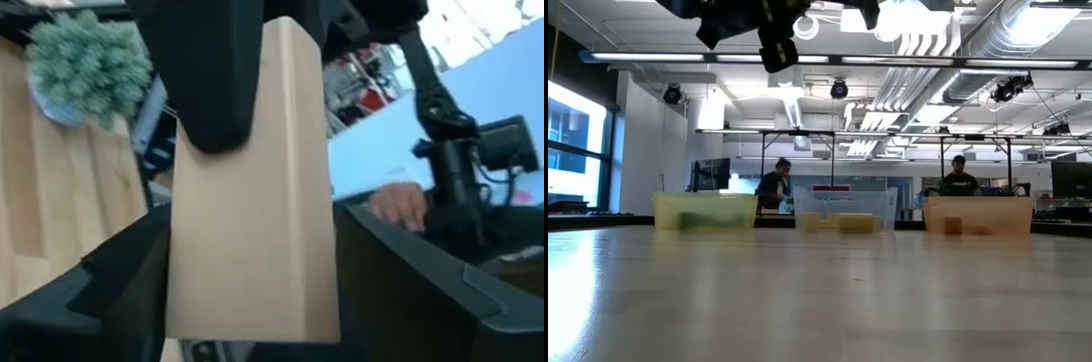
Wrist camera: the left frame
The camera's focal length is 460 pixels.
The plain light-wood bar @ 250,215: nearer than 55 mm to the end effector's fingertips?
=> Yep
